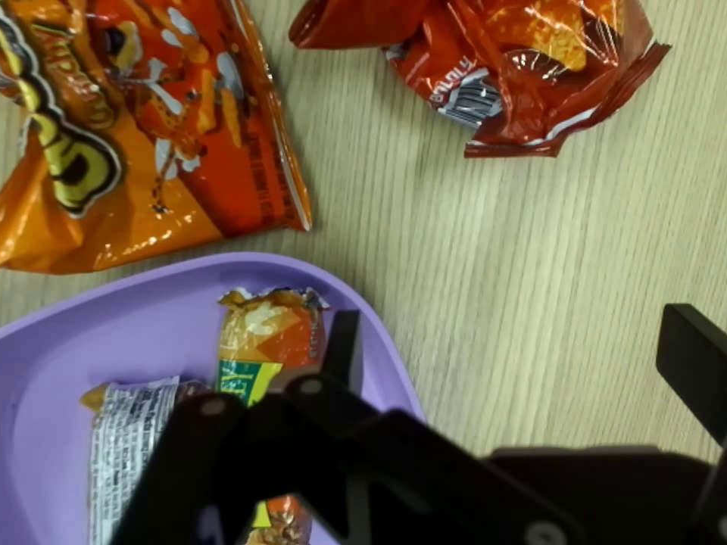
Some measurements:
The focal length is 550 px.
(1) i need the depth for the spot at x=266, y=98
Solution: 22.3 cm
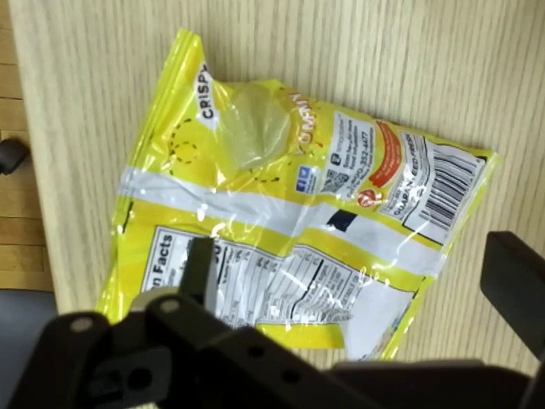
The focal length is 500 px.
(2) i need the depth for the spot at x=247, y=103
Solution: 19.3 cm
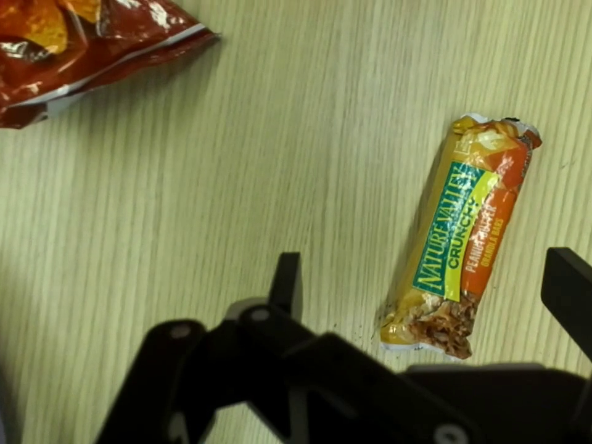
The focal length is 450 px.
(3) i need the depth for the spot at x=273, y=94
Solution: 24.3 cm
